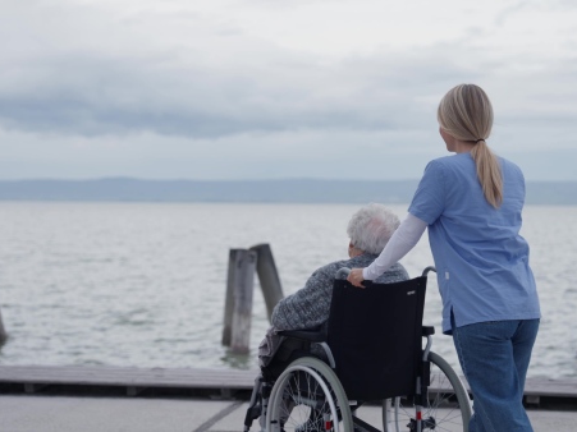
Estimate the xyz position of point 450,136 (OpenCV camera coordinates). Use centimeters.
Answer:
(64, -32, 433)

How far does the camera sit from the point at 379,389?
15.4 feet

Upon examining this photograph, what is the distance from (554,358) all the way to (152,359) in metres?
5.37

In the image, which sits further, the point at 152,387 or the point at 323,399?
the point at 152,387

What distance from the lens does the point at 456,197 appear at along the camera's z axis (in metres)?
4.28

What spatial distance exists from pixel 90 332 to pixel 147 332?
93cm

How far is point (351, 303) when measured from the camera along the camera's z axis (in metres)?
4.60

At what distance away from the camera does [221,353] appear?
14790 mm

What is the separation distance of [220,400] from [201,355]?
7779 millimetres

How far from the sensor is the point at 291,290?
1041 inches

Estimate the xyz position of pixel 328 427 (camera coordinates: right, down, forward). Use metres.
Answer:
(0.16, 0.88, 4.58)

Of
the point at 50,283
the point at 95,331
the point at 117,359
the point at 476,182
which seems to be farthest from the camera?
the point at 50,283

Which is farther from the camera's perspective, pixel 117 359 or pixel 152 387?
pixel 117 359

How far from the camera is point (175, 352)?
1555 cm

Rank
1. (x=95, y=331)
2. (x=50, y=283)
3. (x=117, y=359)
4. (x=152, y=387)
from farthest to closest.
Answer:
(x=50, y=283)
(x=95, y=331)
(x=117, y=359)
(x=152, y=387)

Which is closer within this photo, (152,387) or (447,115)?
(447,115)

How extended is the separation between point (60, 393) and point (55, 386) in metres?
0.11

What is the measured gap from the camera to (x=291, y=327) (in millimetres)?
4899

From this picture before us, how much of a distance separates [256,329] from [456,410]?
453 inches

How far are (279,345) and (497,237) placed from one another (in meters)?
1.24

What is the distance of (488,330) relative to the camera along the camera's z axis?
423cm

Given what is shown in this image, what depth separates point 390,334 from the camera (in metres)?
4.68

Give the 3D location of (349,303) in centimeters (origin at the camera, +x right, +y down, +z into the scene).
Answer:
(26, 37, 460)
